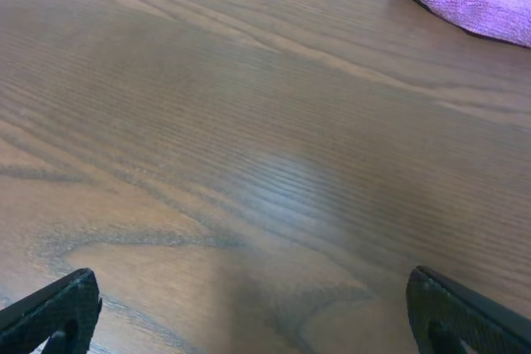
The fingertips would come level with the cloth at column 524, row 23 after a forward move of 10.7 in.
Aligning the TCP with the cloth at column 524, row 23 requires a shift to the right.
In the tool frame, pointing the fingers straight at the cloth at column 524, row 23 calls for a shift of 10.5 in to the right and 3.1 in up.
